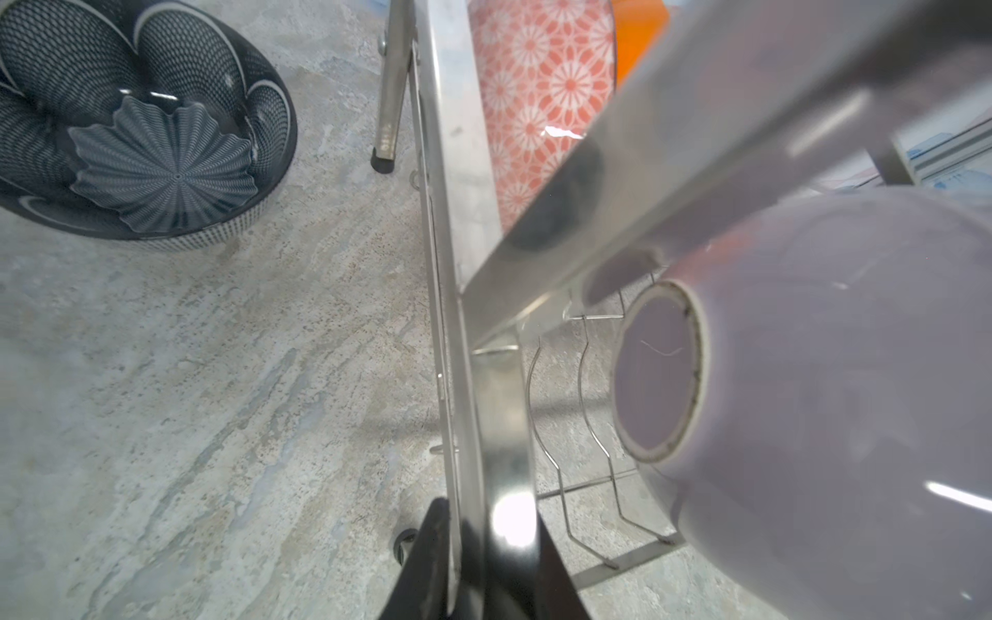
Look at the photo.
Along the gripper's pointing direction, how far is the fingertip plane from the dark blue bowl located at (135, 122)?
About 0.14m
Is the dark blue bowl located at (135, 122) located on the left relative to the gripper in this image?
Yep
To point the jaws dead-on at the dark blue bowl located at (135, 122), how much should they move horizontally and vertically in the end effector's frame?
Left 0.18m; up 0.09m
